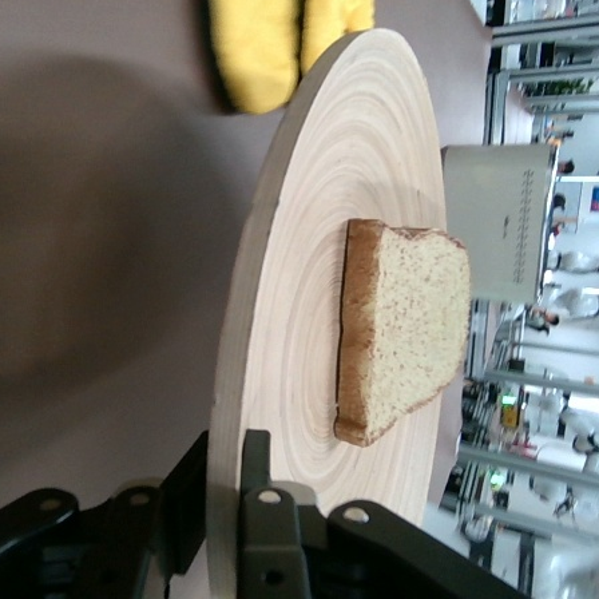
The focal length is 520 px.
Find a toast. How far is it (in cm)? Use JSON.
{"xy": [411, 325], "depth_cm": 28.5}
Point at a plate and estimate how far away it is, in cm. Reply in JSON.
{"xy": [296, 265], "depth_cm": 20.5}
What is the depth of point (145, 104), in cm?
24.7
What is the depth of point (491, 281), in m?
0.796
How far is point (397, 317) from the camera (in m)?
0.272
